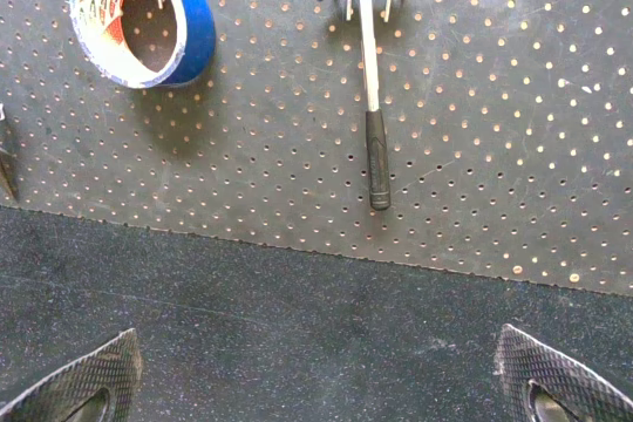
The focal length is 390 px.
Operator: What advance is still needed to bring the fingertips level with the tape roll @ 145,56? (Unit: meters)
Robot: Roughly 0.28 meters
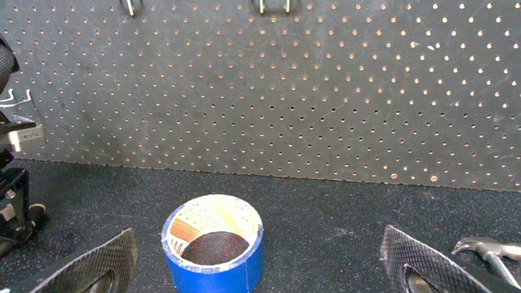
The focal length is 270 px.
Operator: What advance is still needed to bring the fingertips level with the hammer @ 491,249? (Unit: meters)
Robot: Roughly 0.11 meters
